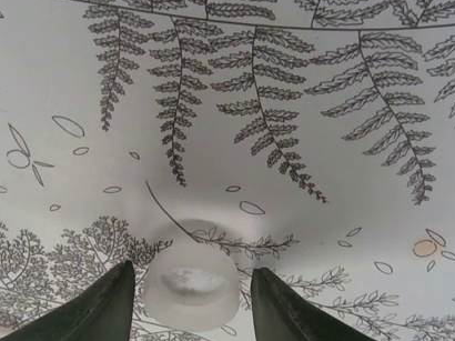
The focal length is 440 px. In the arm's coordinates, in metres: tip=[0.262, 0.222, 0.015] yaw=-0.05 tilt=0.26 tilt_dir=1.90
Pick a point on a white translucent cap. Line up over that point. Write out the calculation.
White translucent cap: pixel (191, 283)
Where the gripper would land: (192, 268)
Offset right in the picture ≈ -0.001 m
Offset up in the picture ≈ -0.007 m
Picture right, in the arm's axes = (cos(yaw), sin(yaw)) = (cos(-0.05), sin(-0.05)) = (0.999, -0.050)
Picture up, in the arm's axes = (-sin(yaw), cos(yaw)) = (0.050, 0.999)
Move = offset right × picture right + offset up × picture up = -0.001 × (0.999, -0.050) + (-0.007) × (0.050, 0.999) = (-0.001, -0.007) m
Target = tip + move = (0.262, 0.222) + (-0.001, -0.007) = (0.261, 0.215) m
Distance to move = √((-0.001)² + (-0.007)²) = 0.007 m
Lined up before the move (within 0.02 m)? 0.007 < 0.02, so yes
